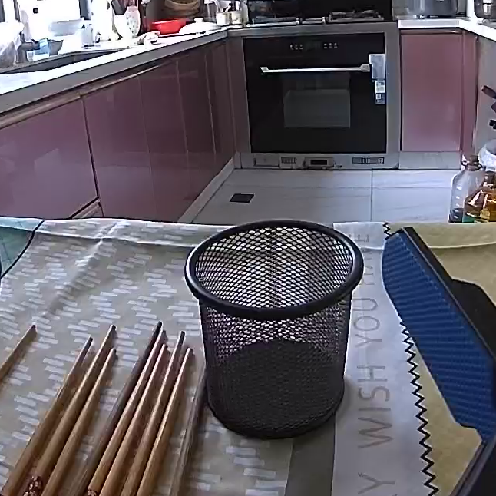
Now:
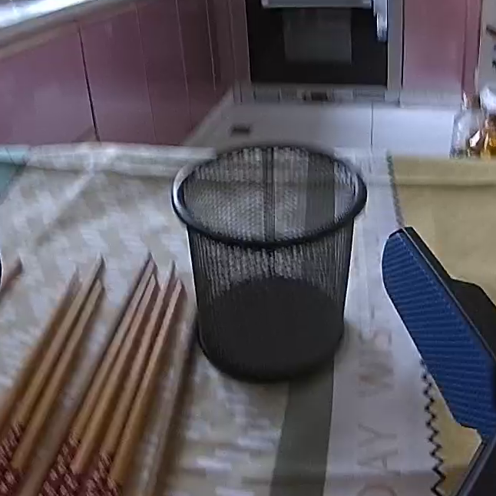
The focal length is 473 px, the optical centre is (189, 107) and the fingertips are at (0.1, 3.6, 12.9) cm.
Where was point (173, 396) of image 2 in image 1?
[184, 452]
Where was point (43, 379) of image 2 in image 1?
[60, 437]
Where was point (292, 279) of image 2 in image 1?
[296, 342]
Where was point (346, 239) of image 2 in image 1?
[346, 305]
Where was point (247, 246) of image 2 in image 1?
[254, 313]
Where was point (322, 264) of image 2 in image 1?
[324, 328]
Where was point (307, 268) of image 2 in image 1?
[309, 332]
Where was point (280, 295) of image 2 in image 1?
[285, 358]
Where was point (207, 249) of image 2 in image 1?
[217, 316]
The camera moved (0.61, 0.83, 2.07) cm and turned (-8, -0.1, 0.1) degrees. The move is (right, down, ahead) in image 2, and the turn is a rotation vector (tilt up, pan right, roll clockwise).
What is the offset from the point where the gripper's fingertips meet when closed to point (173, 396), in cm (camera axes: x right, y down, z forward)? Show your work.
In image 1: (184, 452)
Lens distortion: too large to triangulate
Depth ≈ 20.5 cm
Right of the camera ≈ -0.8 cm
Down from the camera ≈ 14.5 cm
From the fingertips = (right, down, depth) − fingertips = (-0.8, 14.5, 20.5) − (0.1, 3.6, 12.9) = (-0.9, 10.9, 7.6) cm
Between the fingers? no
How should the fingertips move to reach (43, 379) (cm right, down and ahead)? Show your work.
In image 1: (60, 437)
Lens distortion: too large to triangulate
Depth ≈ 21.6 cm
Right of the camera ≈ -7.9 cm
Down from the camera ≈ 14.7 cm
From the fingertips = (right, down, depth) − fingertips = (-7.9, 14.7, 21.6) − (0.1, 3.6, 12.9) = (-8.0, 11.1, 8.7) cm
Between the fingers? no
